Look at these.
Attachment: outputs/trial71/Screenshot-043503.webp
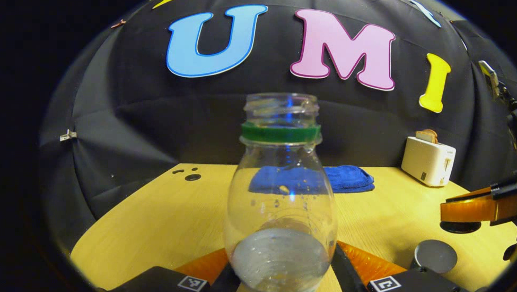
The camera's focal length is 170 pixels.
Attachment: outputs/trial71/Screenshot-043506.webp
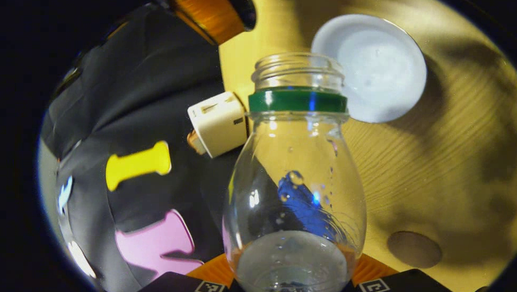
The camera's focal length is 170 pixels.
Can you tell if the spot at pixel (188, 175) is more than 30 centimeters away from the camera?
yes
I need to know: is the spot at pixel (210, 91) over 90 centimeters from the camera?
no
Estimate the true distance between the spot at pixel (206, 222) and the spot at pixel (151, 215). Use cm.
around 19.6 centimeters
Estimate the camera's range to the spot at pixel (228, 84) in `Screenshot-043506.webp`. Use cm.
around 55.6 centimeters
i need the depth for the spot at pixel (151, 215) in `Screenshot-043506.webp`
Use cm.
around 42.5 centimeters
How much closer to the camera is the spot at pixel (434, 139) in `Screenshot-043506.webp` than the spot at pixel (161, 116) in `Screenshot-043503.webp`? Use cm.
44.5 centimeters
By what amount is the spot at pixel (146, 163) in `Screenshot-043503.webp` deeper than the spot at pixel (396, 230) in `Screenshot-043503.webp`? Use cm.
around 36.7 centimeters
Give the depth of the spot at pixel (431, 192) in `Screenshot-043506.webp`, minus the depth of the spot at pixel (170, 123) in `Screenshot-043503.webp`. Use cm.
-44.6 centimeters
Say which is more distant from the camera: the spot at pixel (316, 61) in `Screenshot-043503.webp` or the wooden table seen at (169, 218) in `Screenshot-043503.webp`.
the spot at pixel (316, 61) in `Screenshot-043503.webp`
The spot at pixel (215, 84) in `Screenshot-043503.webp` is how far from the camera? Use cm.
around 46.9 centimeters
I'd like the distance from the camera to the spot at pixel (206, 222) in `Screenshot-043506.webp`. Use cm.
around 43.6 centimeters
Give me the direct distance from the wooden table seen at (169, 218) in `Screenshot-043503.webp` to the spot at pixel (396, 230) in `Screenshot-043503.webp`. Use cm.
around 45.0 centimeters
